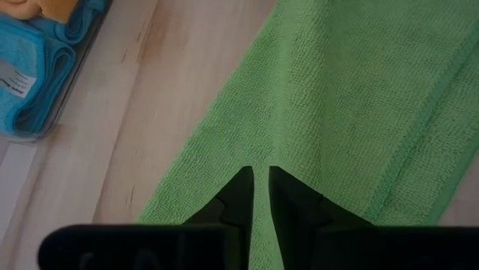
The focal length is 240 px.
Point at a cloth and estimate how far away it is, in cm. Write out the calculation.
Position in the image: (37, 58)
Opposite edges: (37, 30), (37, 133)
Span in pixels = 133 - 30 = 103 px
Physical span ≈ 9.2 cm
Depth = focal length * physical span / span in pixels = 240 * 9.2 / 103 = 21.4 cm
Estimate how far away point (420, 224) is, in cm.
12.8
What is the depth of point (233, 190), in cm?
7.9
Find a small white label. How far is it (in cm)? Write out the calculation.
Position in the image: (16, 81)
Opposite edges: (7, 89), (17, 71)
Span in pixels = sqrt((17 - 7)^2 + (89 - 71)^2) = 21 px
Physical span ≈ 1.8 cm
Depth = focal length * physical span / span in pixels = 240 * 1.8 / 21 = 20.6 cm
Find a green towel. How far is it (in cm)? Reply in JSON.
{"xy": [345, 106], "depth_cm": 15.0}
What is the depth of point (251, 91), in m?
0.17
